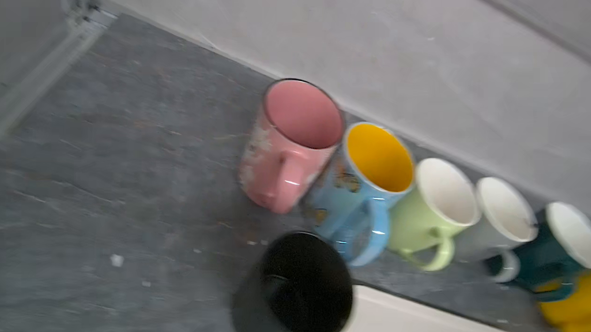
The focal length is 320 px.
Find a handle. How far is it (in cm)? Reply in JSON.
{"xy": [290, 180], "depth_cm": 27.1}
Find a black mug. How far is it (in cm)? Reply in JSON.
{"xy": [293, 296], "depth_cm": 32.6}
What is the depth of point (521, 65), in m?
0.473
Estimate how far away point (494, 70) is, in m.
0.483
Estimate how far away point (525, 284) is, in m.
0.412
